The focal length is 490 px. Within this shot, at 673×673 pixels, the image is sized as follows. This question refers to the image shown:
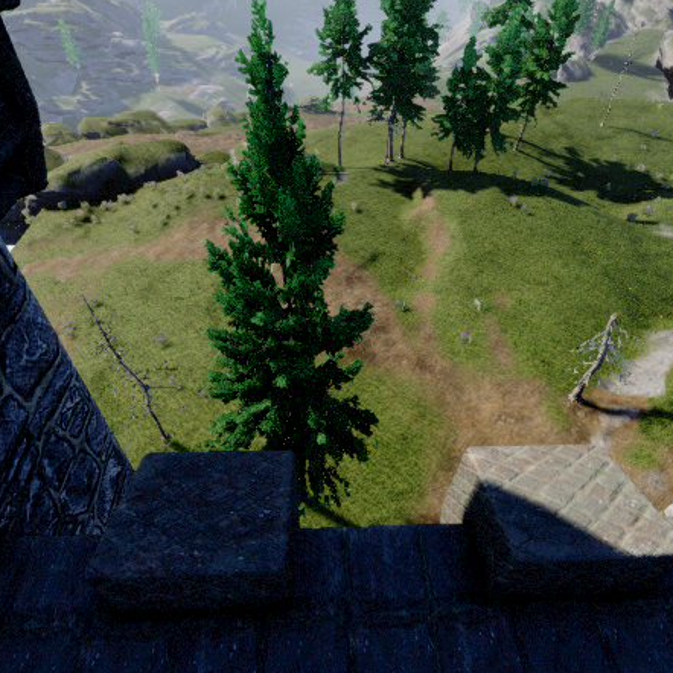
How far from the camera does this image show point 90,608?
161 inches

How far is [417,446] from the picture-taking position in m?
19.3

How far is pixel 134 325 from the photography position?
26.8 m

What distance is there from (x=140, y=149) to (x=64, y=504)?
38983 millimetres

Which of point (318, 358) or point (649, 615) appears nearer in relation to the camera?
point (649, 615)

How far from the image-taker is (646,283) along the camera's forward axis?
2651 centimetres

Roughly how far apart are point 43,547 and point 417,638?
3.33 metres

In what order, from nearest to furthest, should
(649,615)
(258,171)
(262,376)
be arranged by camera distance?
(649,615) < (258,171) < (262,376)

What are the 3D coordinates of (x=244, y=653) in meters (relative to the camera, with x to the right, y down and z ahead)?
(-0.72, 2.50, 3.87)

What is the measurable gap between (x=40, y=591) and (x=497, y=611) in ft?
12.6

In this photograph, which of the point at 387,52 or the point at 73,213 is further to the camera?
the point at 73,213

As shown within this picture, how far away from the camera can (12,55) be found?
144 inches

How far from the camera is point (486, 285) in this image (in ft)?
86.7

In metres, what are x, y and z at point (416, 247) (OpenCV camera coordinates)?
(5.19, -5.73, 31.00)

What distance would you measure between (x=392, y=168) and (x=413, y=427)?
2460 centimetres

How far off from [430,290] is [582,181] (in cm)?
2201

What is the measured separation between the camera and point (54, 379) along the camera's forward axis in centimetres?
538

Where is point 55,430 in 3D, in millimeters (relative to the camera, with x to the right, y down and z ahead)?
(-3032, 1011, 5411)

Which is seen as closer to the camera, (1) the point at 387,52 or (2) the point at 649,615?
(2) the point at 649,615

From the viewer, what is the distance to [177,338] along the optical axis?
25470 millimetres

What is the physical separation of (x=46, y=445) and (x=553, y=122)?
171 ft

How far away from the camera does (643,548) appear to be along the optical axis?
11.5ft

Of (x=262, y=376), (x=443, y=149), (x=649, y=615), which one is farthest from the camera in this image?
(x=443, y=149)
